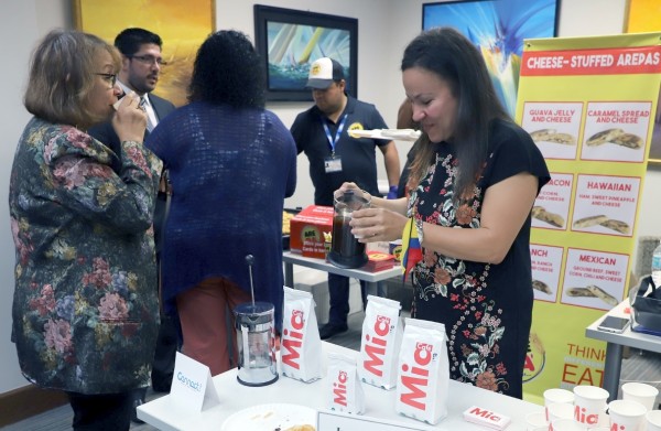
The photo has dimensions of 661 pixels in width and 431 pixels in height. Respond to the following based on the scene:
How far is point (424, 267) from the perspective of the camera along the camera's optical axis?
140 cm

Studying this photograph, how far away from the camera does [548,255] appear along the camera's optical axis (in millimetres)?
2680

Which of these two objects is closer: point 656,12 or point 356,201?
point 356,201

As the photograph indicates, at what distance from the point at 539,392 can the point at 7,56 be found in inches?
111

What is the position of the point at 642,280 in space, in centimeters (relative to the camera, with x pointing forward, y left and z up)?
(180, -99, -21)

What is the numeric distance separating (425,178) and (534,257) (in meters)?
1.52

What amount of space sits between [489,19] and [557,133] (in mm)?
2044

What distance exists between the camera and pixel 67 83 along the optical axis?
1.51 meters

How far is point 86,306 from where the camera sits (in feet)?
4.90

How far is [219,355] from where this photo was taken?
2.05m

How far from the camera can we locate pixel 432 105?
1308 millimetres

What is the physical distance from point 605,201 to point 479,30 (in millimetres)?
2334

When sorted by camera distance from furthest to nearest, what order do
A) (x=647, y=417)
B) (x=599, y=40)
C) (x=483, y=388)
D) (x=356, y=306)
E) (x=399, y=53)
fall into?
(x=399, y=53)
(x=356, y=306)
(x=599, y=40)
(x=483, y=388)
(x=647, y=417)

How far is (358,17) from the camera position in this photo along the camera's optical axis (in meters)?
4.54

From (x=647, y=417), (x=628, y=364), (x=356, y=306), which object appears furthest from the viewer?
(x=356, y=306)

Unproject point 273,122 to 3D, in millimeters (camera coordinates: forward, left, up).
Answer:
(1931, 193, 314)

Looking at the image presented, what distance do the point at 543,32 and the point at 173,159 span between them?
3.21 m

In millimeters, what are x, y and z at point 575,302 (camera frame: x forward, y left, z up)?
(2627, -1132, -402)

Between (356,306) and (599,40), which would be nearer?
(599,40)

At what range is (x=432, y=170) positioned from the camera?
142 cm

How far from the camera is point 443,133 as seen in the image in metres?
1.36

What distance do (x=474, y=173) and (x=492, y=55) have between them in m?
3.39

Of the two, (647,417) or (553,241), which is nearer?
(647,417)
